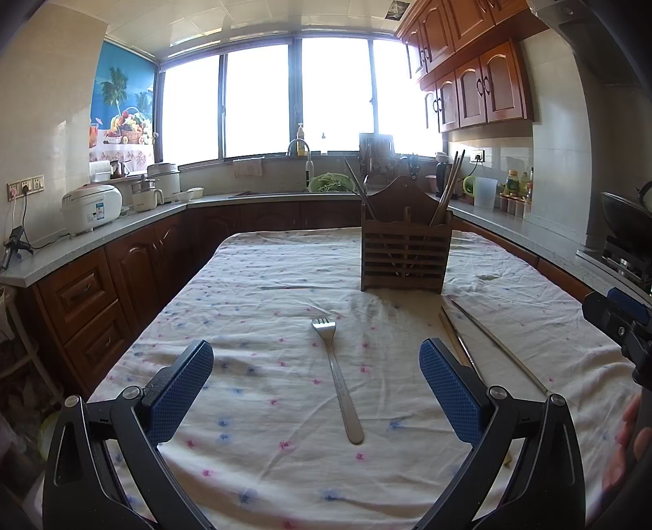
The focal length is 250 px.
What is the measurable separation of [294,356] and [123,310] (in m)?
0.98

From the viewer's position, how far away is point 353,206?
1372 mm

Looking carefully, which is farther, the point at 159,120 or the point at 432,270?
the point at 159,120

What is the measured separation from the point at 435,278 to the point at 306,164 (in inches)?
60.19

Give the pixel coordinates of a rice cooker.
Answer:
[91, 207]

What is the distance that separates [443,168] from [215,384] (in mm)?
1587

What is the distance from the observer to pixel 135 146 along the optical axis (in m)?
1.54

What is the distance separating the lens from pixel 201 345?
0.312 feet

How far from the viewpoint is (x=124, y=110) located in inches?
50.03

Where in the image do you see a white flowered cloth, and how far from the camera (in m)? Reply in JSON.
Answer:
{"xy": [260, 309], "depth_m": 0.354}

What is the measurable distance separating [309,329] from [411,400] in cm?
15.6

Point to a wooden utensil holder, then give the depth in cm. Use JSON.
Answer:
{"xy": [405, 255], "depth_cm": 37.7}

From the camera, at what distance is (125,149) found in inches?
55.82

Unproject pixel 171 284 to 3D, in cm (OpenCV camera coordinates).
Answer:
(-79.2, 9.6, 124.4)

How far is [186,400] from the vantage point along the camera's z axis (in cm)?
7.7

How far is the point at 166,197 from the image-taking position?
1.51m

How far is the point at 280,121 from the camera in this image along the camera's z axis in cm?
186.6

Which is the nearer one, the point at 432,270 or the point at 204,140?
the point at 432,270

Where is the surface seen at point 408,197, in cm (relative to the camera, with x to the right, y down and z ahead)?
(16.3, -12.1, 40.0)

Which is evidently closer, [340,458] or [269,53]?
[340,458]

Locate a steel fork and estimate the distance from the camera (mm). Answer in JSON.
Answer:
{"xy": [338, 376], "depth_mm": 233}
